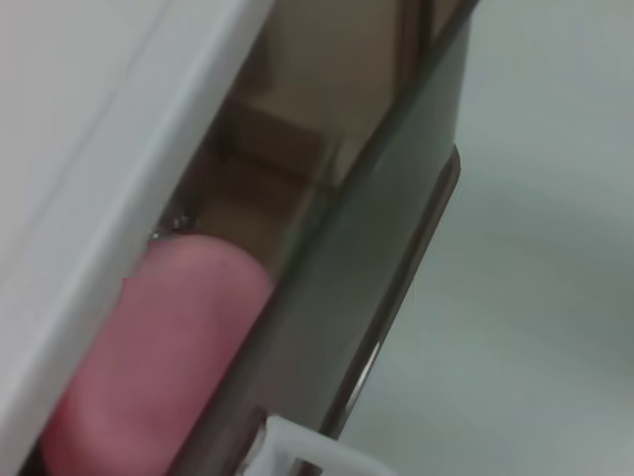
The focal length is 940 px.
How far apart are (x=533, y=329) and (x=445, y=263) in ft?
0.169

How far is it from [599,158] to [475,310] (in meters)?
0.100

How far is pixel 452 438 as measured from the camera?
0.407 m

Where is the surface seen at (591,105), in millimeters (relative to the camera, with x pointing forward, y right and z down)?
(475, 138, -66)

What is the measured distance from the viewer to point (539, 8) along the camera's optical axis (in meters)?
0.513

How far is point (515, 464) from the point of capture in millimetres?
400

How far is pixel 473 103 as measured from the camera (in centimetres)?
48.6

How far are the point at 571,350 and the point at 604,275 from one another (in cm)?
4.0

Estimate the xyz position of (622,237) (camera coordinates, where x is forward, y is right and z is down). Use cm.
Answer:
(43.7, 14.1, 0.0)

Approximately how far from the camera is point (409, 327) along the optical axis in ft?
1.414

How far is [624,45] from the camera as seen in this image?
0.492m

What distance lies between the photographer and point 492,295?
1.419ft

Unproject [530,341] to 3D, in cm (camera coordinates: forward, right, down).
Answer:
(42.0, 9.6, 4.7)

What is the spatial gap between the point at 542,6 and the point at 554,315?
7.23 inches

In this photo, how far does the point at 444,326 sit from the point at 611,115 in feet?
0.458

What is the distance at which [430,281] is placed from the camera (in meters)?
0.441

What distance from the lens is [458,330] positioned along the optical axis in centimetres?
42.7

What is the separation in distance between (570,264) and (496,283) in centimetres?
3.5
